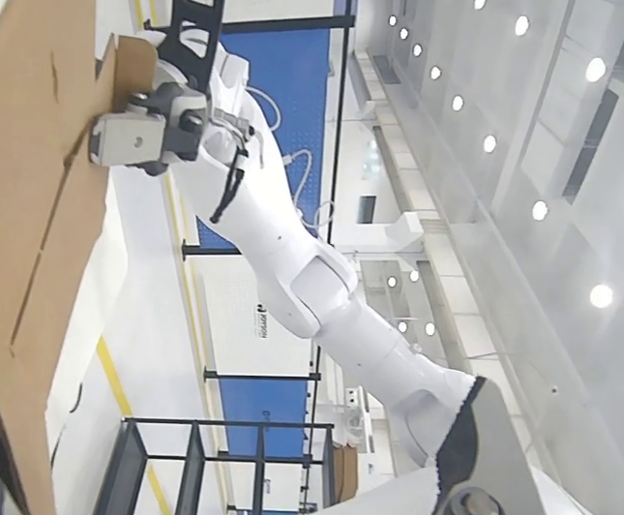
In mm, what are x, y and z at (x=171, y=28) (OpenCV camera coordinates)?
(-92, -149, 324)

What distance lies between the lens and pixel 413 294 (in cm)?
618.9

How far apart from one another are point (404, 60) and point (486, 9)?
5.553 feet

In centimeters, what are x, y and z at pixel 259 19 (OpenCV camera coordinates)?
(-30.3, -131.1, 286.3)

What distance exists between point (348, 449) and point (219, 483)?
7.001 feet

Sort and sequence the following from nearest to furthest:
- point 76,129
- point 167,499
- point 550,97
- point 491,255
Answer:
1. point 76,129
2. point 167,499
3. point 550,97
4. point 491,255

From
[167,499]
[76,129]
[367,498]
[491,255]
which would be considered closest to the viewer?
[76,129]

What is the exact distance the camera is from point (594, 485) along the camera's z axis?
3870 millimetres

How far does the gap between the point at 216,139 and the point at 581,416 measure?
184.22 inches

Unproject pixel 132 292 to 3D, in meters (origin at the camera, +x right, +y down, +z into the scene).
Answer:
(-0.968, 0.175, 2.427)

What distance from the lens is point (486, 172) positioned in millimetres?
5755

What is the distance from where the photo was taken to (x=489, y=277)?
5.435 meters

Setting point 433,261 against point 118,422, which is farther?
point 433,261

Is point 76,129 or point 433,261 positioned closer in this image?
point 76,129

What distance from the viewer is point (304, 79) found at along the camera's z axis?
2.968 meters

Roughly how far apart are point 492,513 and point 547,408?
16.654 ft

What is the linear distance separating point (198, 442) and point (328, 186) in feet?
6.224

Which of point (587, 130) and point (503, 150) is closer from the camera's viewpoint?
point (587, 130)

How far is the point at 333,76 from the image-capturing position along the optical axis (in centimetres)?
301.6

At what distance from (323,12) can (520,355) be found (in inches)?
145.91

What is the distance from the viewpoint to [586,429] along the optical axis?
4044mm

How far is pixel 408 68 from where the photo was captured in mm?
7196

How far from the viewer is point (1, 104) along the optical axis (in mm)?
108
